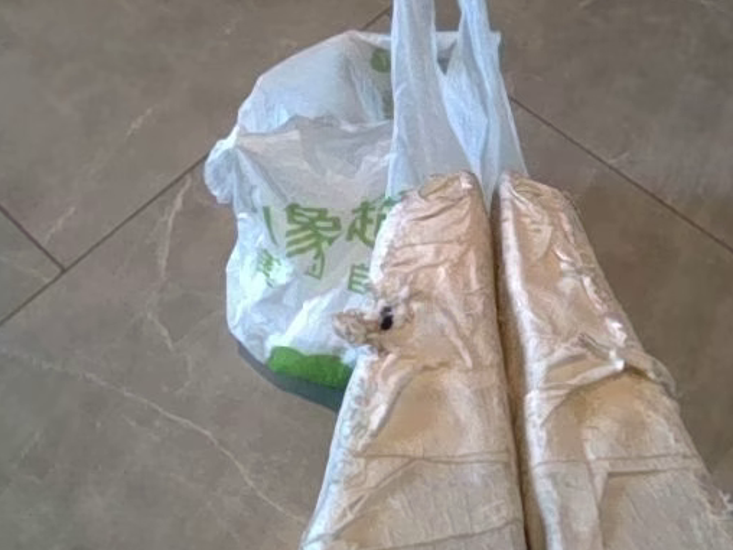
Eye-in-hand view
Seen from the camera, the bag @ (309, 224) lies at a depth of 64.8 centimeters.
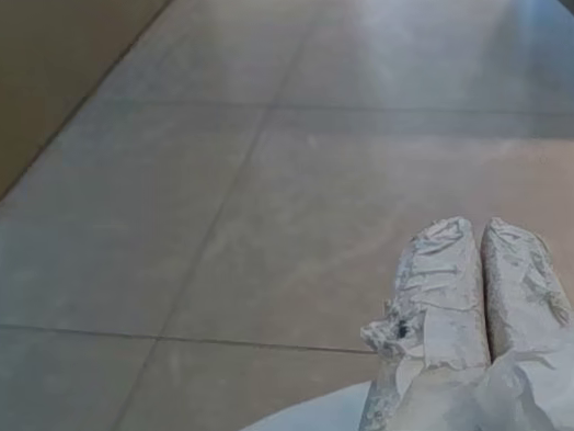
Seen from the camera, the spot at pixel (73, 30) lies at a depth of 156.4 centimeters.
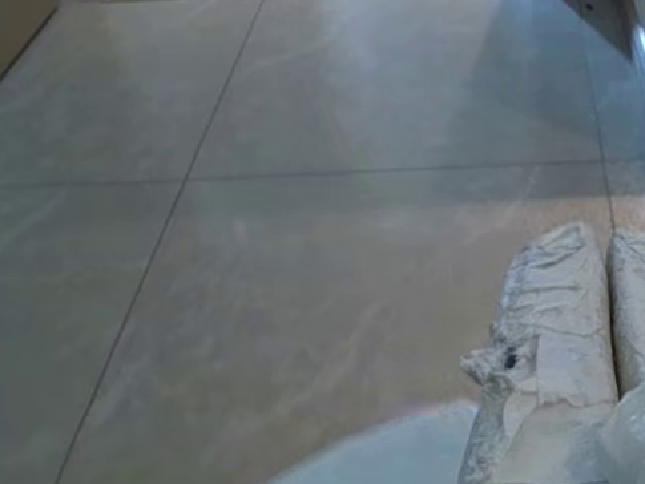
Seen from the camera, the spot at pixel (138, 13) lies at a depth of 182.4 centimeters.
